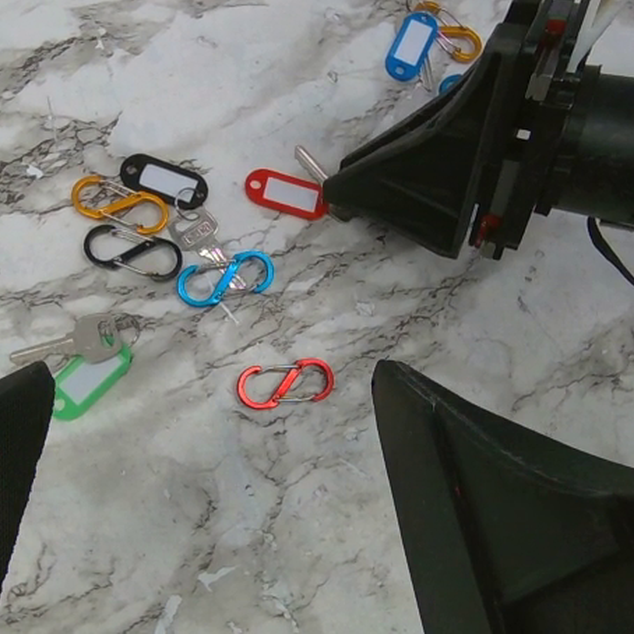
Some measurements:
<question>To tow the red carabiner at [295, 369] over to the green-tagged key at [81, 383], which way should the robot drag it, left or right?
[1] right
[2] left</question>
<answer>2</answer>
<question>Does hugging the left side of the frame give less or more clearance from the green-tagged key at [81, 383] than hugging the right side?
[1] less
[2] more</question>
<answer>1</answer>
